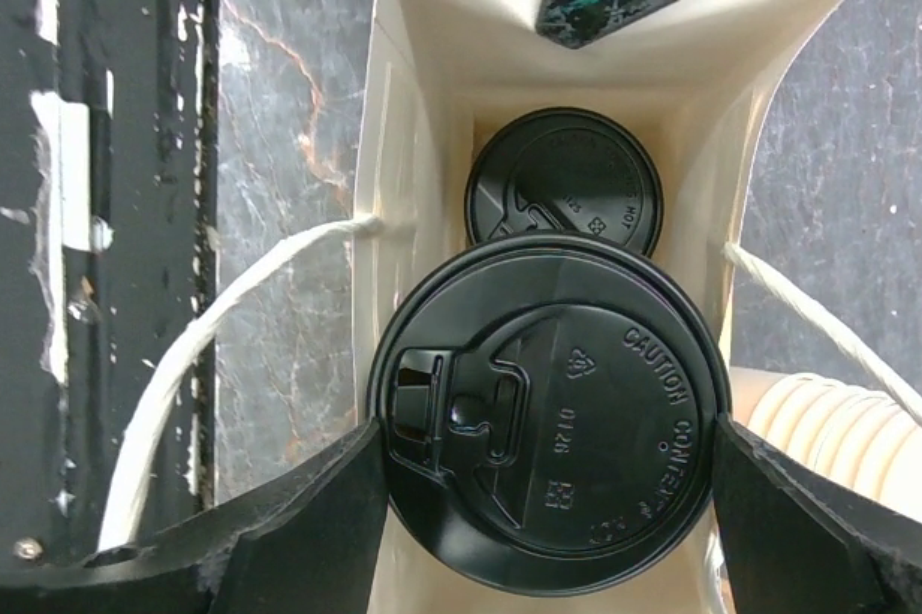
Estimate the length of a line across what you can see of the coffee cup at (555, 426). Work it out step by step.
True size ≈ 8.3 cm
Endpoints: (512, 236), (593, 591)
Size in pixels = √((593 - 512)² + (591 - 236)²) = 364 px
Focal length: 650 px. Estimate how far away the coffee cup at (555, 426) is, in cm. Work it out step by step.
Depth = focal length · true size / size in pixels = 650 · 8.3 / 364 = 14.8 cm
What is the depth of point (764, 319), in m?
0.54
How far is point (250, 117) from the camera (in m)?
0.34
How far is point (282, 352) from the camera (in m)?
0.37
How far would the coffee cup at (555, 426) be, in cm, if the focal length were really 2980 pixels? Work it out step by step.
Depth = focal length · true size / size in pixels = 2980 · 8.3 / 364 = 68.0 cm
